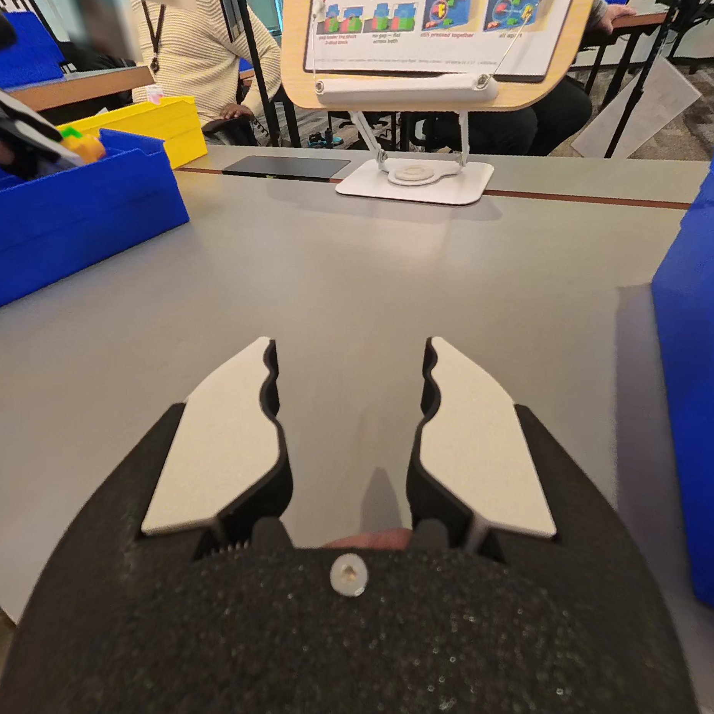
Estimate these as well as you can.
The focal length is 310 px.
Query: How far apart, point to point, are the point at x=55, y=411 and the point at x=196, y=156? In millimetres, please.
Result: 697 mm
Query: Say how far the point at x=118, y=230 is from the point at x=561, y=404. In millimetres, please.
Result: 536 mm
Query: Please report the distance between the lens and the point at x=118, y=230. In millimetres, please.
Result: 410 mm
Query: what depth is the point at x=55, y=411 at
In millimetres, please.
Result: 245 mm
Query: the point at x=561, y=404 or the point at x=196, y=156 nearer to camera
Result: the point at x=561, y=404
